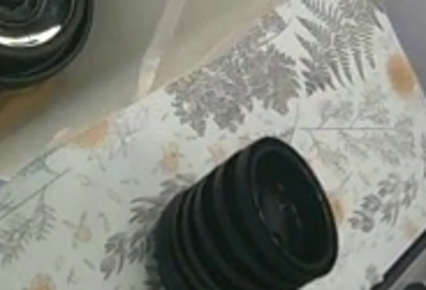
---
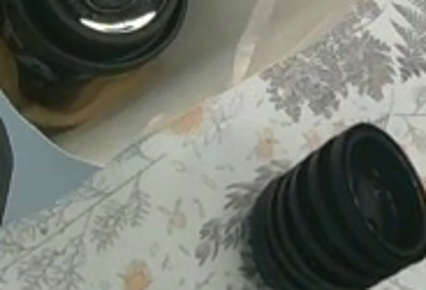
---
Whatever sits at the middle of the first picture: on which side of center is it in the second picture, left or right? right
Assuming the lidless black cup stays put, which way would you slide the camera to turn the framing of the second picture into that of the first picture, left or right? right
